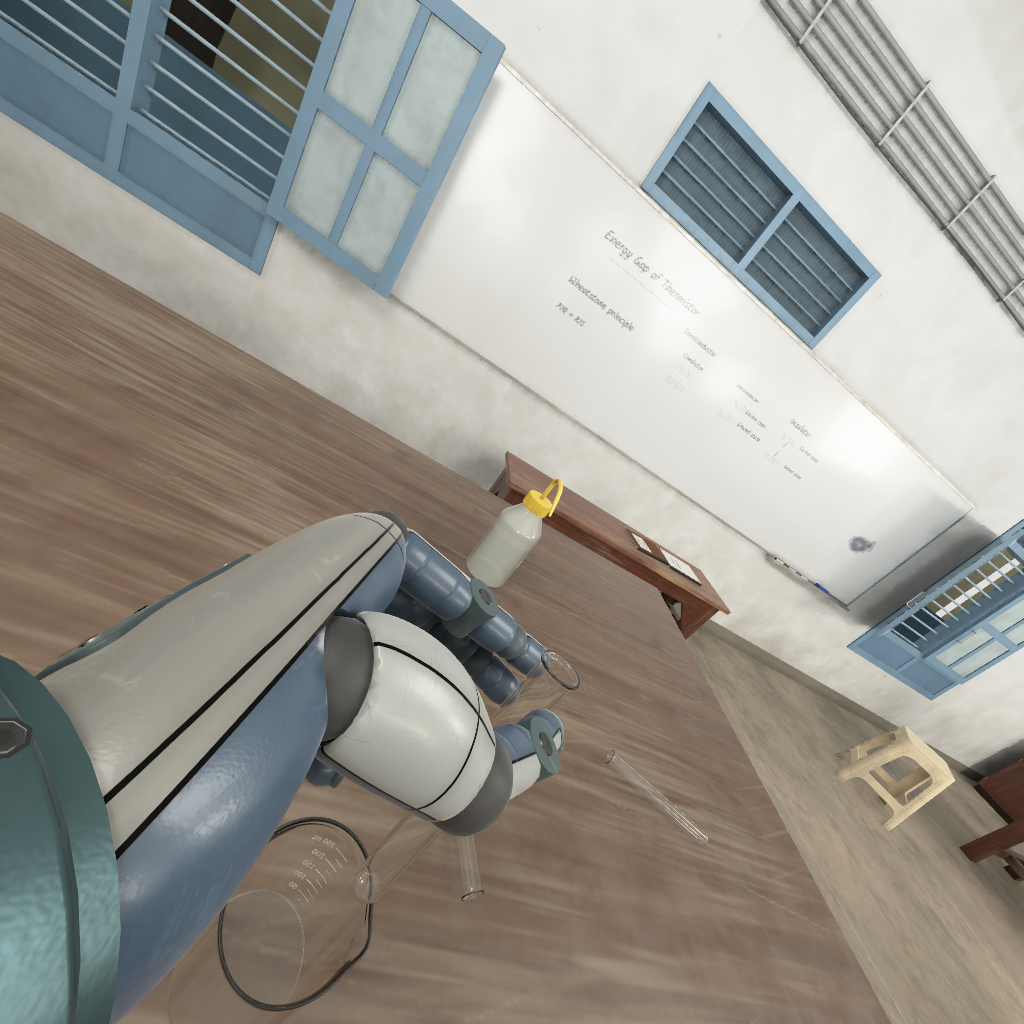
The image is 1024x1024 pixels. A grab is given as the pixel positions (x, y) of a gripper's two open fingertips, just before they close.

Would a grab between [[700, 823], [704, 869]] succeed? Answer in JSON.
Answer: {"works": false, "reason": "slips"}

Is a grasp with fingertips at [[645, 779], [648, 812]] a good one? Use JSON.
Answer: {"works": true}

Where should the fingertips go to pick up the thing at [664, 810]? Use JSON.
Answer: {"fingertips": [[652, 820], [660, 788]]}

